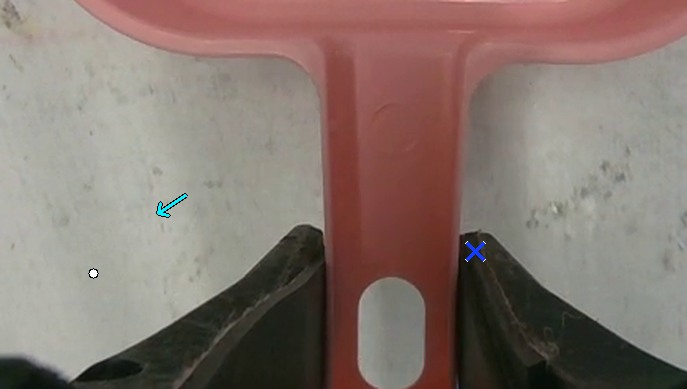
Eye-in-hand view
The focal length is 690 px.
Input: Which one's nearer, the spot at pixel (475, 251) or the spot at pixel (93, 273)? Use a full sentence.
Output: In the depth comparison of the spot at pixel (475, 251) and the spot at pixel (93, 273), the closer one is the spot at pixel (475, 251).
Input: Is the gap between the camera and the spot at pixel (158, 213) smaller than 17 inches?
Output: Yes.
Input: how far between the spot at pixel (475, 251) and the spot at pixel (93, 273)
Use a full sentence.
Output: The Euclidean distance from the spot at pixel (475, 251) to the spot at pixel (93, 273) measures 4.8 inches.
